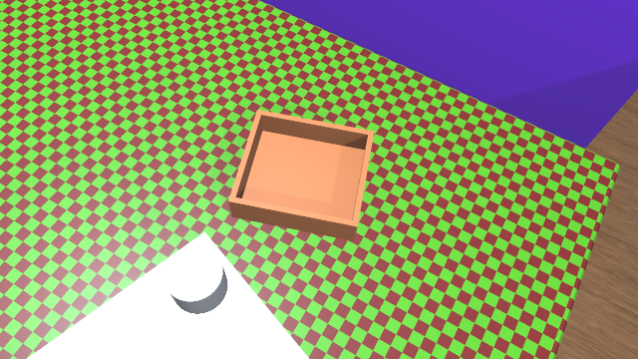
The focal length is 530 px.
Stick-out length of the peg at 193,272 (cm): 2.9 cm
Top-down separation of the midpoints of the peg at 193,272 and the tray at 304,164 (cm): 11.9 cm
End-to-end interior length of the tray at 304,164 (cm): 8.8 cm
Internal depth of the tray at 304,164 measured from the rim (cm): 2.3 cm
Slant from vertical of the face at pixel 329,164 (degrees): 90 deg
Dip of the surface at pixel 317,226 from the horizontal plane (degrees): 90 deg
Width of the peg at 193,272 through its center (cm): 3.8 cm
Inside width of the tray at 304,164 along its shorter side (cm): 7.7 cm
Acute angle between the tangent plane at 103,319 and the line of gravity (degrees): 90 deg
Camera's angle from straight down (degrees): 29 deg
